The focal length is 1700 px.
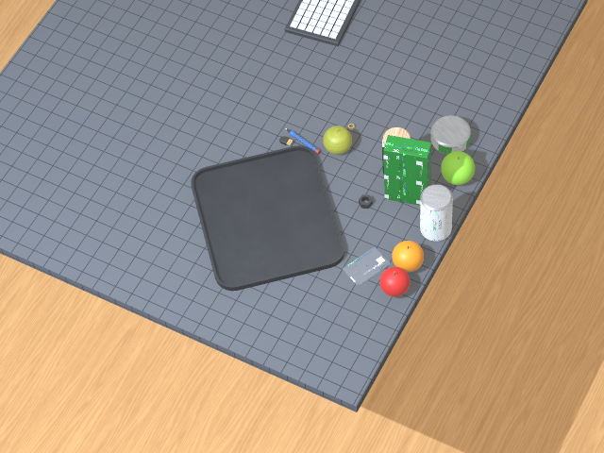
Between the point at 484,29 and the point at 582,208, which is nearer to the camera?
the point at 484,29

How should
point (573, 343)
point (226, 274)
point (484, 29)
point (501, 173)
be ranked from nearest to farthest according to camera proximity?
point (226, 274) < point (484, 29) < point (573, 343) < point (501, 173)

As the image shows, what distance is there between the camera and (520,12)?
12.680 ft

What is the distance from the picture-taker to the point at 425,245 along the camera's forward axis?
139.35 inches

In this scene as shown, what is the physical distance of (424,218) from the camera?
137.34 inches

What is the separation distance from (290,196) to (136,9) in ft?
2.115

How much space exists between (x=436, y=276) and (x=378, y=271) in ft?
3.068

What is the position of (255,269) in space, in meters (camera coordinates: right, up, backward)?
(-0.097, -0.089, -3.527)

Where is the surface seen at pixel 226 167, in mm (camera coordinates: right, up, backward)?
(-164, 127, -3672)

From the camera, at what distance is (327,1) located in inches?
153.28

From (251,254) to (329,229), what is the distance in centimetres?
17.3

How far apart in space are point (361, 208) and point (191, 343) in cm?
92.7

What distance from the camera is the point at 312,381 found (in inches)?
133.10

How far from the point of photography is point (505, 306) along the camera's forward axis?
436.5 centimetres

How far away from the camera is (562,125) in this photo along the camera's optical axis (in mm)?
4664

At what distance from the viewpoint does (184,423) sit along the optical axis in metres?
4.234

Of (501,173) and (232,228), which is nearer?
(232,228)
